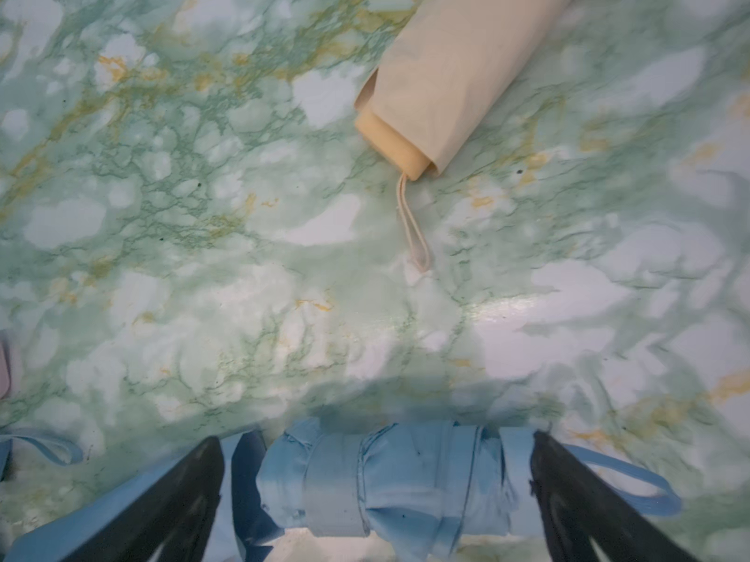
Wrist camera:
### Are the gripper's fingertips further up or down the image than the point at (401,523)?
Up

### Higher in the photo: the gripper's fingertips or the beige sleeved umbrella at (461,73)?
The beige sleeved umbrella at (461,73)

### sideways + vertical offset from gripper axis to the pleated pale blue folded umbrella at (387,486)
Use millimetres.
Right: 9 mm, down: 75 mm

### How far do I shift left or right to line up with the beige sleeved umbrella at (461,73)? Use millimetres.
Right: 48 mm

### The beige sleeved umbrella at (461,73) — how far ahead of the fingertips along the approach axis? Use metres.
0.135 m

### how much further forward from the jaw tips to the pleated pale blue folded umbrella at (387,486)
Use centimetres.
3.7 cm

